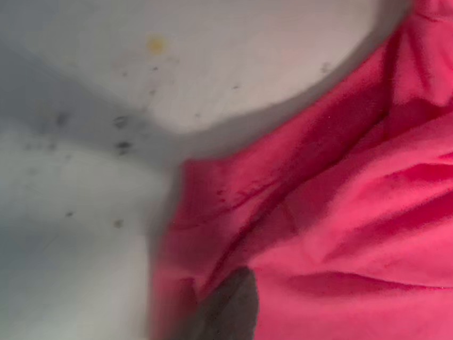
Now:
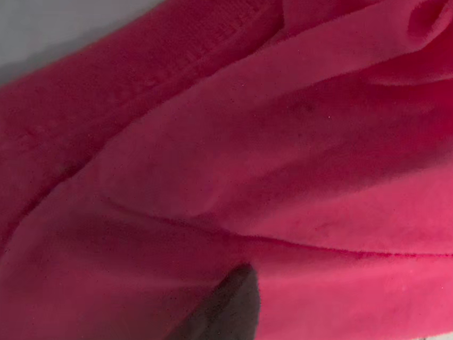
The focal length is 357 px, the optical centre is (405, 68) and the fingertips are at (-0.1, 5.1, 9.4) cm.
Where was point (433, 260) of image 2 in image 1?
[449, 292]
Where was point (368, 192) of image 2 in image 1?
[420, 239]
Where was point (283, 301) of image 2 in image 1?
[357, 328]
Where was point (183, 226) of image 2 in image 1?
[313, 264]
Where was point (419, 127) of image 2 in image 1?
out of view
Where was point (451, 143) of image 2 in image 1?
out of view
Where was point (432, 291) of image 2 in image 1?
[443, 316]
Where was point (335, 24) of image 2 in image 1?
[427, 125]
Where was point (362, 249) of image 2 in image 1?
[410, 283]
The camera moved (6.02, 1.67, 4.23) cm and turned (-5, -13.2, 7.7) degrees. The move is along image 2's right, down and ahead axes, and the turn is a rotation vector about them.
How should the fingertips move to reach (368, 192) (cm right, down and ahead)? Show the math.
In image 1: (420, 239)
Lens distortion: small
Without the rotation = (420, 239) rotated by (5, 13.2, -7.7) degrees = (524, 200)
Parallax in x = 524 − 368 = 156 px
Pixels from centre = 524 − 405 = 119 px
Depth = (focal length × move right − pixels from centre × move ahead) / parallax = (357 × 6.02 − 119 × 4.23) / 156 = (2149.14 − 503.37) / 156 = 1645.77 / 156 = 10.5 cm
Right of the camera ≈ -1.1 cm
Down from the camera ≈ 3.4 cm
From the fingertips = (right, down, depth) − fingertips = (-1.1, 3.4, 10.5) − (-0.1, 5.1, 9.4) = (-1.0, -1.7, 1.1) cm
If I closed now, would that point be between the fingertips? no
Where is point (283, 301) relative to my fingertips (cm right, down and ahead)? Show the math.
In image 1: (357, 328)
Lens distortion: small
Without the rotation = (357, 328) rotated by (5, 13.2, -7.7) degrees = (471, 283)
Parallax in x = 471 − 283 = 188 px
Pixels from centre = 471 − 405 = 66 px
Depth = (focal length × move right − pixels from centre × move ahead) / parallax = (357 × 6.02 − 66 × 4.23) / 188 = (2149.14 − 279.18) / 188 = 1869.96 / 188 = 9.9 cm
Right of the camera ≈ -3.4 cm
Down from the camera ≈ 6.0 cm
From the fingertips = (right, down, depth) − fingertips = (-3.4, 6.0, 9.9) − (-0.1, 5.1, 9.4) = (-3.3, 0.9, 0.5) cm
If I closed now, would that point be between the fingertips? maybe
